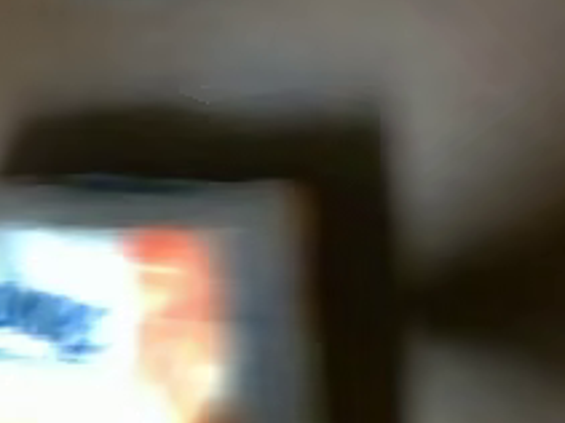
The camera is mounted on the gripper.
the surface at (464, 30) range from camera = 10.5 centimetres
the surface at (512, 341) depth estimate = 11.3 centimetres
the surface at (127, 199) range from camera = 11.0 centimetres
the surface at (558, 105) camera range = 10.4 centimetres
